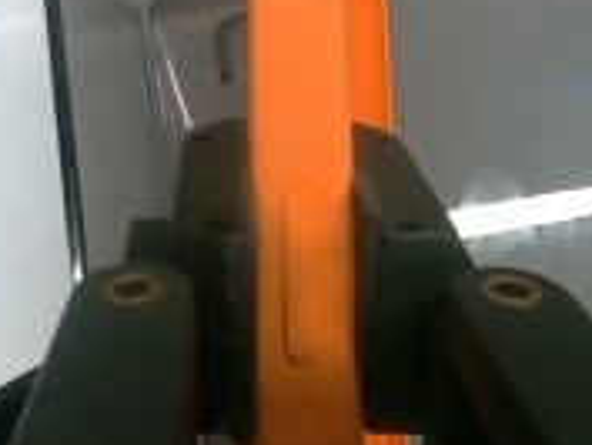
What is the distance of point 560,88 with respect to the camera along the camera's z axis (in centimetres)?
18.7

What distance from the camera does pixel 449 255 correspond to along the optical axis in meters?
0.085

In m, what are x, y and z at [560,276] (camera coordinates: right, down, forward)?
(0.061, 0.013, 0.175)

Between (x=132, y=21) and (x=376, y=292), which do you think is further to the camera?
(x=132, y=21)

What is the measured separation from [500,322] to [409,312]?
1.3cm

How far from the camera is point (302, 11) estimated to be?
3.90 inches

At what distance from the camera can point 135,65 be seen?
0.178 m

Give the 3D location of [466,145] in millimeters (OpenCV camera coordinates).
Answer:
(41, -19, 182)

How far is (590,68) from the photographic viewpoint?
189 millimetres

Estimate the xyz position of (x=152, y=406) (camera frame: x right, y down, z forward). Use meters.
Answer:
(-0.012, 0.016, 0.061)

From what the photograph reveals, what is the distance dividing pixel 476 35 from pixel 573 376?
0.138m

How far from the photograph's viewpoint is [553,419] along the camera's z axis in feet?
0.203

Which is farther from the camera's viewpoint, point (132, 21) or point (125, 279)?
point (132, 21)

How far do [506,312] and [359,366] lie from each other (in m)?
0.019

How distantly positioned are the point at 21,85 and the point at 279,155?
11.4 cm

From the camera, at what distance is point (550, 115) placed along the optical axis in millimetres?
185

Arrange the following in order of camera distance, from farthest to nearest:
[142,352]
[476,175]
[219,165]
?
[476,175] → [219,165] → [142,352]

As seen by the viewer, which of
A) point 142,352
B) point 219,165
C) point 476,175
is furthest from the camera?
point 476,175

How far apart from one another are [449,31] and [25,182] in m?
0.114

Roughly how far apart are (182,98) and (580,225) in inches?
3.98

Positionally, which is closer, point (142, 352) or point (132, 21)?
point (142, 352)

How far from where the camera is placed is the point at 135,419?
0.059m

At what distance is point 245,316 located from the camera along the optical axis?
85 mm
